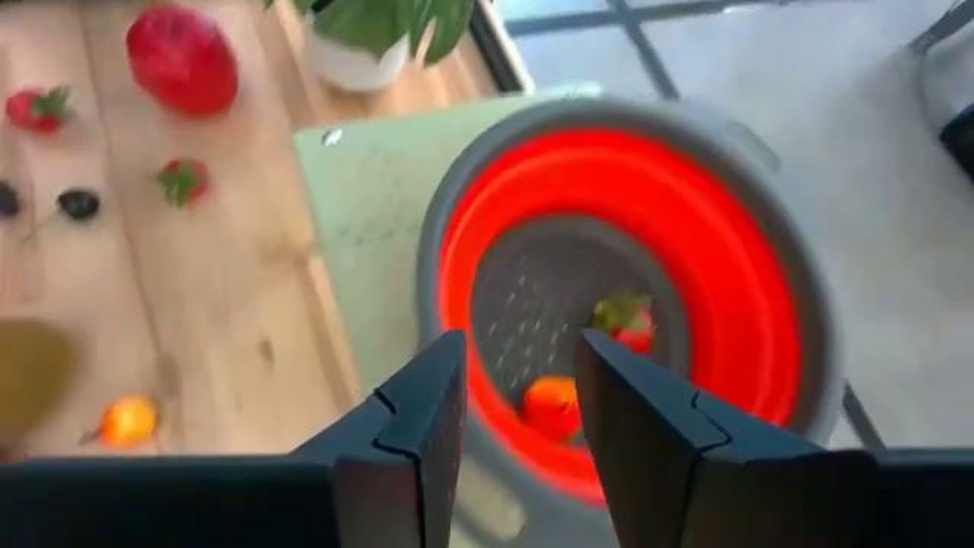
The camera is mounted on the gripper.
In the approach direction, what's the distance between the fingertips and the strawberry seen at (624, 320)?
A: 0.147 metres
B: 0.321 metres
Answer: A
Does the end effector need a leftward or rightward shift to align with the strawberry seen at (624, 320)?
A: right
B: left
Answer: A
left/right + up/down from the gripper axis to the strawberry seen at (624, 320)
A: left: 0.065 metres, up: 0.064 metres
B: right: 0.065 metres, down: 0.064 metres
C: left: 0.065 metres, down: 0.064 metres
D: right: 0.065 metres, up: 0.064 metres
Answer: B
